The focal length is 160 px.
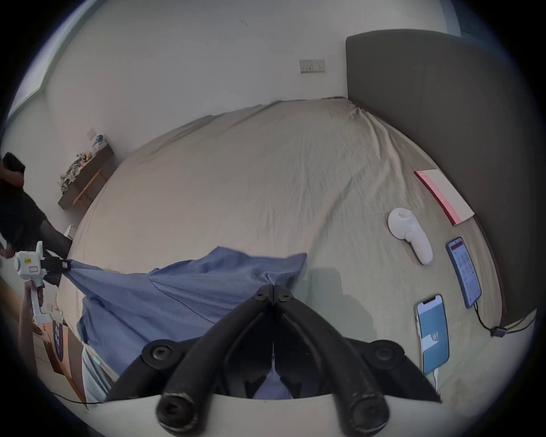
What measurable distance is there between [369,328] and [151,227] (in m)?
0.569

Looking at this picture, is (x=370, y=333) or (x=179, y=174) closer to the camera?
(x=370, y=333)

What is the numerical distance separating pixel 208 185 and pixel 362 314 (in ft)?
1.603

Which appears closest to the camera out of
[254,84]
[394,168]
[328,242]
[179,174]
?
[328,242]

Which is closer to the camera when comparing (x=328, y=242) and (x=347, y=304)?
(x=347, y=304)

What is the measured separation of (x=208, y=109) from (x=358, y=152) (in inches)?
43.76

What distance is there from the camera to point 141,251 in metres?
0.344

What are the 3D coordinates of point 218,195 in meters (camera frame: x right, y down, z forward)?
(-0.147, -0.063, 0.417)

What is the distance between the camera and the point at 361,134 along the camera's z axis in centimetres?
52.1

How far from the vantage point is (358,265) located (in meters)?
0.250

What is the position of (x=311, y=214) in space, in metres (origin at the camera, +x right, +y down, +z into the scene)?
(0.080, -0.009, 0.332)

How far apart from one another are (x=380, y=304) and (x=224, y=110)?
1.356 metres

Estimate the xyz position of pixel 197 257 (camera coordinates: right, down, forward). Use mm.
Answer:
(-158, 82, 310)

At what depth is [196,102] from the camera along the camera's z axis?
913 mm

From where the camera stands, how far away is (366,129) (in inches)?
21.36

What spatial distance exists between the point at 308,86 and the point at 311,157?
875mm

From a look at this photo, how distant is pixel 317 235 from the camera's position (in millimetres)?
300

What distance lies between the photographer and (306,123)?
2.086 ft

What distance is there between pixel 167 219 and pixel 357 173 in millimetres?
540

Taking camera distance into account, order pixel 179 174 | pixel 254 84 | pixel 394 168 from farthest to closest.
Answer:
pixel 254 84 > pixel 179 174 > pixel 394 168

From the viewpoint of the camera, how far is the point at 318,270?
0.851 ft

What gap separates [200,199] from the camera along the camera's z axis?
422mm
